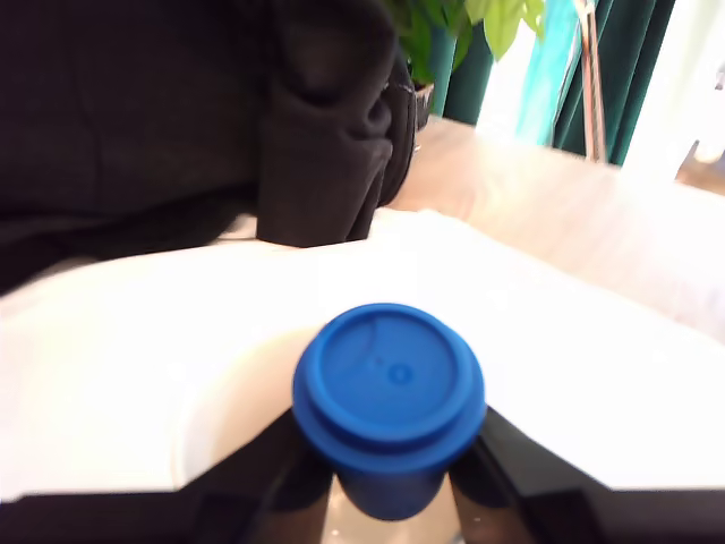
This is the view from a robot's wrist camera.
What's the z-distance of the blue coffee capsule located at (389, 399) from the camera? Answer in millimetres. 82 mm
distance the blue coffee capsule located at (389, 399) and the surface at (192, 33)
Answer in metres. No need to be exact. 0.23 m
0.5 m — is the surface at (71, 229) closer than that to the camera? Yes
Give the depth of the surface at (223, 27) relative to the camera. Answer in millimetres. 254 mm
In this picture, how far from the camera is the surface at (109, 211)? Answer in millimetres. 262 mm
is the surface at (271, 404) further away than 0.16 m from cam Yes
